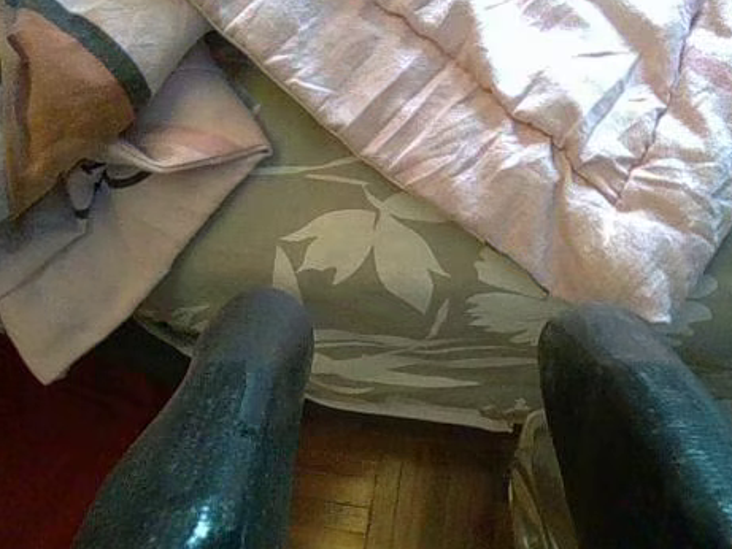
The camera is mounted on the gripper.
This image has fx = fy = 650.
Using depth, how far is pixel (x=602, y=334) from pixel (x=647, y=510) in cm? Round it. Format: JSON Answer: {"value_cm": 3}
Work out how far pixel (x=200, y=456) is from the camera's viewpoint. [cm] Round it. Format: JSON Answer: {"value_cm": 6}
If I'm looking through this camera, how far away is pixel (x=554, y=116) in cm? Round it. Format: JSON Answer: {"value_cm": 26}
What distance is pixel (x=602, y=334) from the camera at in cm? Round it. Format: JSON Answer: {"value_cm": 9}
Between pixel (x=604, y=275) and pixel (x=647, y=510), which is nearer the lens? Format: JSON Answer: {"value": "pixel (x=647, y=510)"}
Of pixel (x=608, y=422) and pixel (x=21, y=308), which lies nearer to the camera? Format: JSON Answer: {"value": "pixel (x=608, y=422)"}
